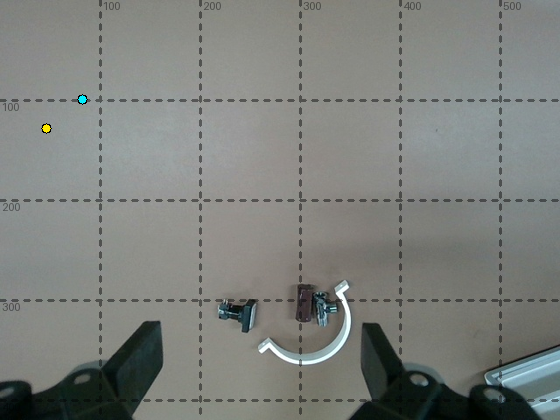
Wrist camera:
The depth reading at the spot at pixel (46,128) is 22.2 inches.
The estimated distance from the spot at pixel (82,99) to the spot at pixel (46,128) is 3.1 inches.
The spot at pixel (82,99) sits 22.0 inches from the camera.
